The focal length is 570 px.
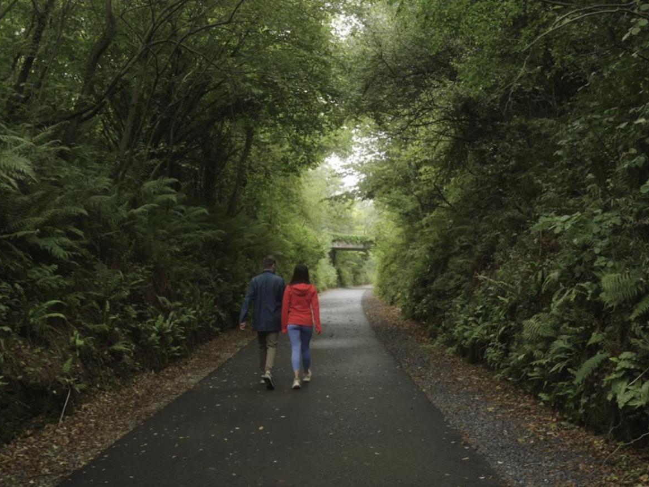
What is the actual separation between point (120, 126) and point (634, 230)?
1482 cm

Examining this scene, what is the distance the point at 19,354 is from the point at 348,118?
11.9m

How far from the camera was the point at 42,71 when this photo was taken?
11181 mm

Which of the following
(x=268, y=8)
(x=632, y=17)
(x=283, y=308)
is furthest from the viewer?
(x=268, y=8)

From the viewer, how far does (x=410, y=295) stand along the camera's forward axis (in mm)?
18235

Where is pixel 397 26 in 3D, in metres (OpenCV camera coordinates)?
(1.89, -5.58, 14.53)

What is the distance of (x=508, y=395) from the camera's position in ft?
25.2

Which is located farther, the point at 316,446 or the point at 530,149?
the point at 530,149

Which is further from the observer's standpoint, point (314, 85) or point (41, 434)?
point (314, 85)

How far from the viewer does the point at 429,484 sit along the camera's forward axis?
4.57 metres

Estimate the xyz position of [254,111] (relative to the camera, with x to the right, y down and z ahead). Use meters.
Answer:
(-2.03, -3.89, 16.80)

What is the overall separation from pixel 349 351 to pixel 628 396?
26.4 feet

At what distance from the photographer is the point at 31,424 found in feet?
20.0

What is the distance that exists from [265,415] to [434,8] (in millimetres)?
7583

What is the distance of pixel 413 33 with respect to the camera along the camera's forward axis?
44.8 ft

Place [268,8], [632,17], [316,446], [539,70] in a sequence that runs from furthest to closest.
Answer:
[268,8] → [539,70] → [632,17] → [316,446]

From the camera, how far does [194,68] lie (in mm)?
14405

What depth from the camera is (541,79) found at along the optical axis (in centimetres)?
1172

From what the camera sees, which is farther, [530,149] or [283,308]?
[530,149]

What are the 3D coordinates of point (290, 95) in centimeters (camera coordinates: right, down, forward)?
(-92, -401, 1543)

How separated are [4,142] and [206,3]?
632cm

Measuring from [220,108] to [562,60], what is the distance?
10.5 m

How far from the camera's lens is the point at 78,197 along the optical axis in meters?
9.09
